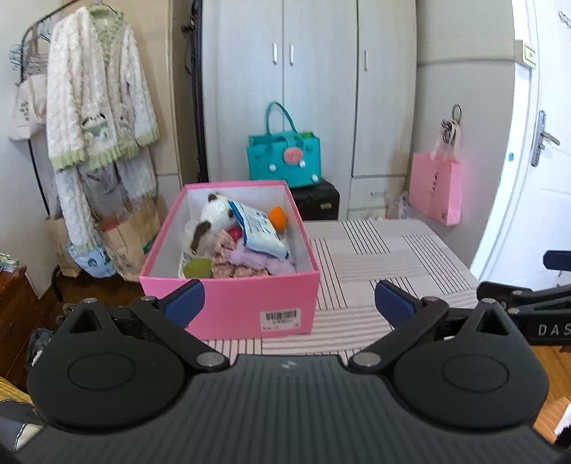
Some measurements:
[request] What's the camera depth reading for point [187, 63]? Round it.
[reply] Roughly 1.16 m.
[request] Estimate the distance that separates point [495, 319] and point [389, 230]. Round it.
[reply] Around 0.54 m.
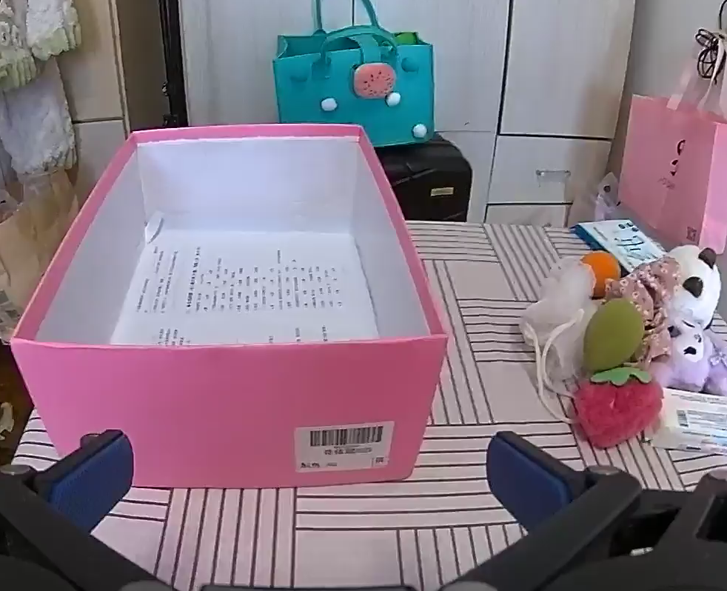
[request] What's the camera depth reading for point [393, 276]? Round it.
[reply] Roughly 0.35 m.
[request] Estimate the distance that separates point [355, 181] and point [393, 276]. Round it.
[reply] Around 0.17 m.
